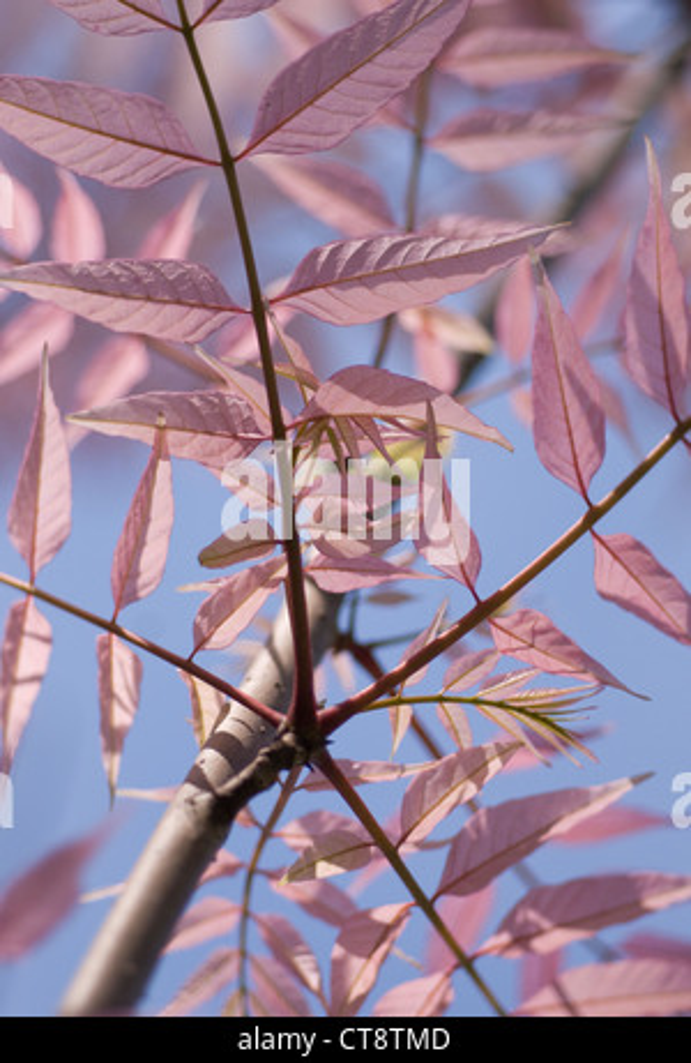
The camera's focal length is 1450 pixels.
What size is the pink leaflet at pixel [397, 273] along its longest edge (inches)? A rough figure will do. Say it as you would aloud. Three inches.
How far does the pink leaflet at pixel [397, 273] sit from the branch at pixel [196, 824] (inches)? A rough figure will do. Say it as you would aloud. Seven inches.
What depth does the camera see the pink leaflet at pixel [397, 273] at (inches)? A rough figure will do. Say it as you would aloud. Fifteen inches.
